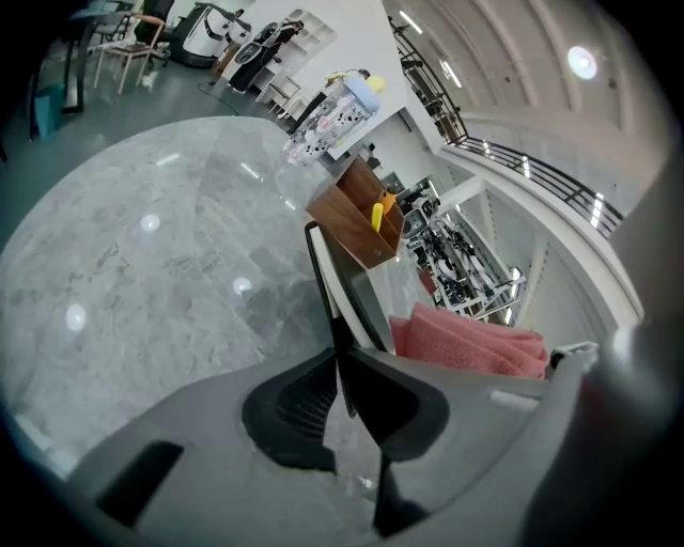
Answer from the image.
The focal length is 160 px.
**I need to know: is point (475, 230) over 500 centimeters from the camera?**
No

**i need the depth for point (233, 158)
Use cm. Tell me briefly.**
Relative to the camera, point (233, 158) sits at a depth of 18.2 centimeters.

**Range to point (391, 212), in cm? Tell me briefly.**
From the lens, point (391, 212) is about 36.1 centimeters away.

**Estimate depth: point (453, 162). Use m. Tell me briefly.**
Looking through the camera, point (453, 162) is about 3.016 meters away.

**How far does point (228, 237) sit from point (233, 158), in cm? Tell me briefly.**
Measured point to point, point (233, 158) and point (228, 237) are 14.2 centimeters apart.

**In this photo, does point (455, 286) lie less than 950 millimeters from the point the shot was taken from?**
No

